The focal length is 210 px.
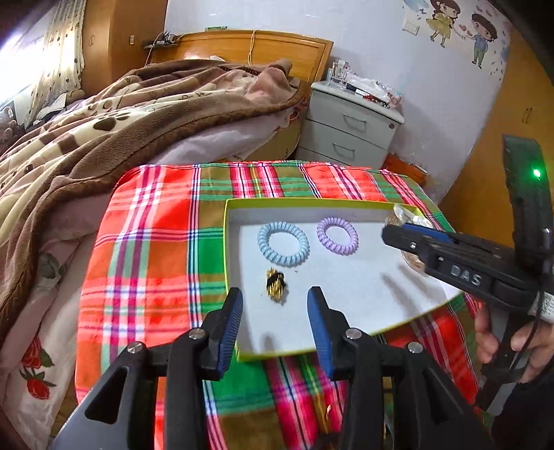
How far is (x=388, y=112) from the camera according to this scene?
25.54 inches

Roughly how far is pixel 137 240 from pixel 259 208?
0.444 ft

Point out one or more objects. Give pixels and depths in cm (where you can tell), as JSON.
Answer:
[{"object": "purple spiral band", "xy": [337, 236]}, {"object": "plaid-covered desk", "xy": [152, 242], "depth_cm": 19.1}, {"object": "blue spiral band", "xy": [282, 244]}, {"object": "small gold-and-black ornament", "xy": [276, 283], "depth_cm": 17.5}]

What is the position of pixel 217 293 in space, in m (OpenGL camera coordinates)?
(-0.049, -0.049, -0.177)

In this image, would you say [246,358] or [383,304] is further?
[383,304]

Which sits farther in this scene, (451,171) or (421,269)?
(451,171)

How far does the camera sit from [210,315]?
9.3cm

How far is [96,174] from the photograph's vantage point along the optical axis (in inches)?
10.56

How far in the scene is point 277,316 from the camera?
0.17 m

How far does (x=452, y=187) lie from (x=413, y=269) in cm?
134.7

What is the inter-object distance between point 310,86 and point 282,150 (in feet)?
1.05

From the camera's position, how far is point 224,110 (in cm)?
46.5

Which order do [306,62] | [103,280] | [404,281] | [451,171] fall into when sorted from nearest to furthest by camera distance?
[103,280], [404,281], [306,62], [451,171]

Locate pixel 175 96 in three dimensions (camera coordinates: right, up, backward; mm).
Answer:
(-393, 564, -643)

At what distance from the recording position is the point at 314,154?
893mm

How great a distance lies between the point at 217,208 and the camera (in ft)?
0.79

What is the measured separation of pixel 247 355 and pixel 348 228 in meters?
0.19

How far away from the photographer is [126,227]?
0.20 metres
